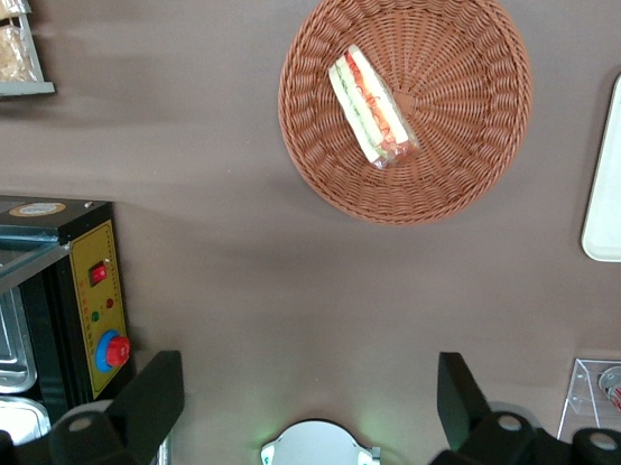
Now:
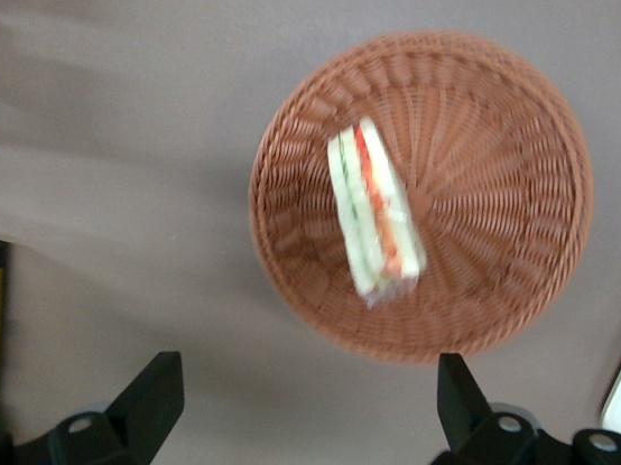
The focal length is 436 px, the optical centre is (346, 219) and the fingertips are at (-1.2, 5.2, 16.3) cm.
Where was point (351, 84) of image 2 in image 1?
[335, 21]
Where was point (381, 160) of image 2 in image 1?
[368, 71]
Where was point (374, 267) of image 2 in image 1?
[376, 143]
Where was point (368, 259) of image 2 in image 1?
[371, 138]
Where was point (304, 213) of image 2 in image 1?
[321, 129]
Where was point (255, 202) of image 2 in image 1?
[284, 124]
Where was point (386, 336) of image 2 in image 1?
[400, 209]
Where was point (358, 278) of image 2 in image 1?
[367, 153]
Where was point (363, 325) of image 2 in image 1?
[382, 205]
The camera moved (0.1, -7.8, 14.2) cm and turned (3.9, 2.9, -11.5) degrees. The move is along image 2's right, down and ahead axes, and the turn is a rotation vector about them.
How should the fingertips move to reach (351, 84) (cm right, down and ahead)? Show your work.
Same point in image 1: (335, 21)
Lens distortion: small
Corrected for the turn = (335, 21) rotated by (-3.9, -2.9, 11.5) degrees = (349, 55)
Parallax in y = 55 - 84 = -29 px
Pixels from centre = 55 - 219 = -164 px
Depth = (focal length × move down - pixels from centre × move ahead) / parallax = (436 × (-7.8) - (-164) × 14.2) / (-29) = (-3400.8 - (-2328.8)) / (-29) = -1072 / (-29) = 37.0 cm
Right of the camera = (x - centre x) × depth / focal length = (351 - 346) × 37.0 / 436 = 0.4 cm
Down from the camera = (y - centre y) × depth / focal length = (84 - 219) × 37.0 / 436 = -11.5 cm
Offset = (right, down, depth) - fingertips = (0.4, -11.5, 37.0) - (-1.2, 5.2, 16.3) = (1.6, -16.7, 20.7) cm
Between the fingers? no
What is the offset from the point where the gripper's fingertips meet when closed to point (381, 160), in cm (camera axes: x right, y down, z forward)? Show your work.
Same point in image 1: (368, 71)
Lens distortion: small
Corrected for the turn = (368, 71) rotated by (-3.9, -2.9, 11.5) degrees = (371, 109)
Parallax in y = 109 - 160 = -51 px
Pixels from centre = 109 - 219 = -110 px
Depth = (focal length × move down - pixels from centre × move ahead) / parallax = (436 × (-7.8) - (-110) × 14.2) / (-51) = (-3400.8 - (-1562)) / (-51) = -1838.8 / (-51) = 36.1 cm
Right of the camera = (x - centre x) × depth / focal length = (381 - 346) × 36.1 / 436 = 2.9 cm
Down from the camera = (y - centre y) × depth / focal length = (160 - 219) × 36.1 / 436 = -4.9 cm
Offset = (right, down, depth) - fingertips = (2.9, -4.9, 36.1) - (-1.2, 5.2, 16.3) = (4.1, -10.1, 19.8) cm
Between the fingers? no
